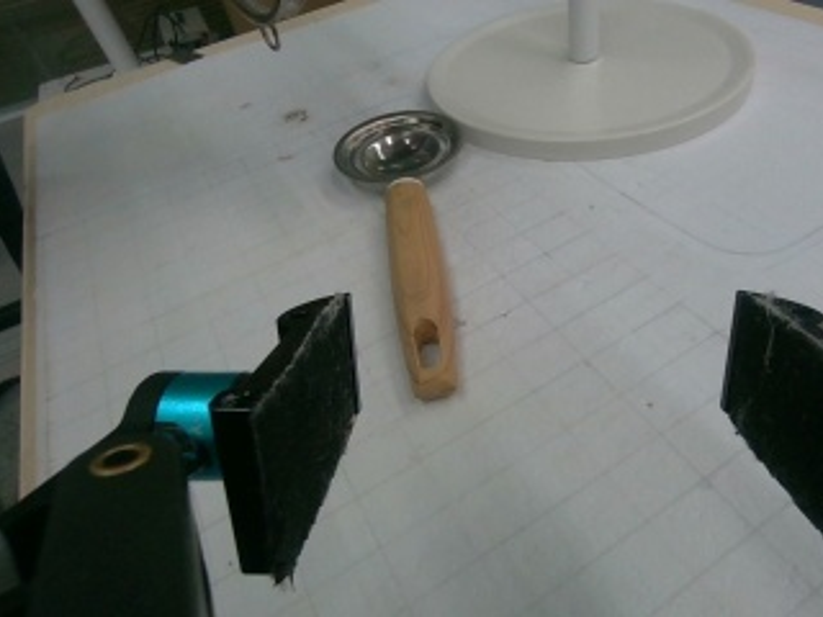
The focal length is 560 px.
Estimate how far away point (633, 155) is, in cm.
29.9
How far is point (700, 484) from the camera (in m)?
0.172
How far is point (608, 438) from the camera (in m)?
0.186
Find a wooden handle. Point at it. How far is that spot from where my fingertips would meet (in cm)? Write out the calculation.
Where the fingertips would meet: pixel (528, 339), depth ≈ 11.2 cm
Wooden handle: pixel (420, 289), depth ≈ 22.4 cm
Forward = object depth - fingertip depth = 22.4 - 11.2 = 11.2 cm
Right of the fingertips ≈ -3.4 cm
Down from the fingertips ≈ -1.4 cm
Straight-line distance = √(forward² + right² + down²) = √(11.2² + (-3.4)² + (-1.4)²) = 11.8 cm
